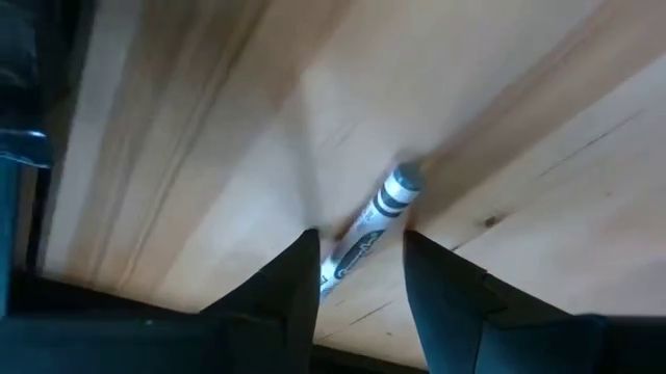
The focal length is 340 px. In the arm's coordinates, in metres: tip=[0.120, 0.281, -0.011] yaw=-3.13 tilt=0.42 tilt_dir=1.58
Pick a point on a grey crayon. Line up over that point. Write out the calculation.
Grey crayon: pixel (374, 222)
Spot straight below the gripper: (366, 248)
Error right in the image: about 0.000 m
Error up in the image: about 0.017 m
Image right, in the arm's axes = (cos(yaw), sin(yaw)) = (cos(-3.13), sin(-3.13)) = (-1.000, -0.012)
Image up, in the arm's axes = (-sin(yaw), cos(yaw)) = (0.012, -1.000)
Move = error right * image right + error up * image up = 0.000 * (-1.000, -0.012) + 0.017 * (0.012, -1.000) = (0.000, -0.017) m
Target = tip + move = (0.120, 0.281) + (0.000, -0.017) = (0.120, 0.264) m
Distance to move = sqrt(0.000^2 + (-0.017)^2) = 0.017 m
Lined up to begin with (within 0.02 m)? 0.017 < 0.02, so yes
